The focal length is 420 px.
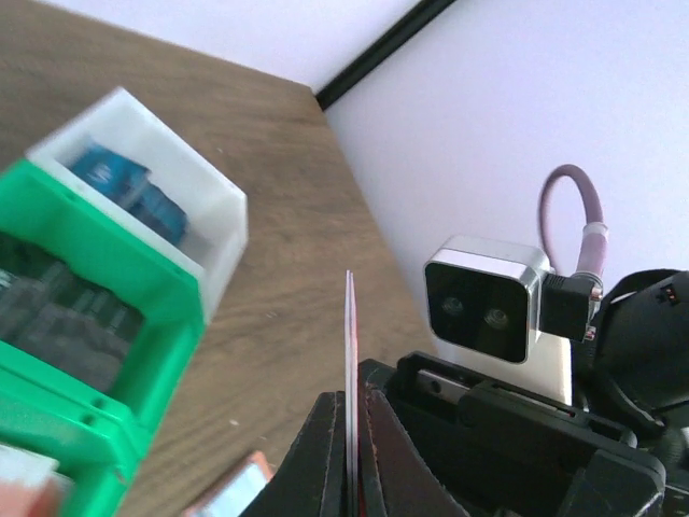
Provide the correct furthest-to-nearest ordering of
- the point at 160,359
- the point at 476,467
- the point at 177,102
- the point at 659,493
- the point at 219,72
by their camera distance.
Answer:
1. the point at 219,72
2. the point at 177,102
3. the point at 160,359
4. the point at 476,467
5. the point at 659,493

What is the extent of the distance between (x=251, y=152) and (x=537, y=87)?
46.5 centimetres

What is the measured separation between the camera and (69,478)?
0.893 feet

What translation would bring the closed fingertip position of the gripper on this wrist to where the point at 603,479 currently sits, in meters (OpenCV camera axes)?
(0.080, 0.034, 0.036)

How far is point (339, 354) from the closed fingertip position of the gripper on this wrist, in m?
0.466

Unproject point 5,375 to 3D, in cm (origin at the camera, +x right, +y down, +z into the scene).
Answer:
(-18.3, 6.0, 22.2)

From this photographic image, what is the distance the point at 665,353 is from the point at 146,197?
0.417m

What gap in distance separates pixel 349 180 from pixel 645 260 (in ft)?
1.612

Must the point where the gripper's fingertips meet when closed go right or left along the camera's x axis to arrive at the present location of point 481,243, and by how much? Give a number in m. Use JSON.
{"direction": "right", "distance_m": 0.052}

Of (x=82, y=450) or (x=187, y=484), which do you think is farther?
(x=187, y=484)

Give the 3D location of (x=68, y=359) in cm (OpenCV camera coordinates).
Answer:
(-20.2, 7.0, 30.0)

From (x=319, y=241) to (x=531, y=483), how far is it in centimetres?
49.4

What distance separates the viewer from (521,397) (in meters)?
0.170

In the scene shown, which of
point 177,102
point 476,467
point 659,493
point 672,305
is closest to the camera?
point 659,493

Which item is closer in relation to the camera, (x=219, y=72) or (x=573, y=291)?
(x=573, y=291)

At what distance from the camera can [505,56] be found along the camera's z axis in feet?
2.271

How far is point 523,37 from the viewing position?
2.212 feet

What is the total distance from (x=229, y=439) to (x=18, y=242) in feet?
0.777

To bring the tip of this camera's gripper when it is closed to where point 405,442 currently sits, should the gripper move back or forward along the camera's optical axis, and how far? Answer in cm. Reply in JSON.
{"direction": "back", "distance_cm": 2.7}

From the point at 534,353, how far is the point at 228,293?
0.358m

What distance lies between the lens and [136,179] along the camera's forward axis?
39.6cm

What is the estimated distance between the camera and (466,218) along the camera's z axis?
2.478 feet

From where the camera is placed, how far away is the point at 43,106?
0.389 meters

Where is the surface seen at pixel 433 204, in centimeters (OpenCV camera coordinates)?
(15.7, -10.8, 78.5)

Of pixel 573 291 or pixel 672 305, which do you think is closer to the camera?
pixel 573 291

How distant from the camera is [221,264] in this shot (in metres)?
0.410

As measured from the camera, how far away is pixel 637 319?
206mm
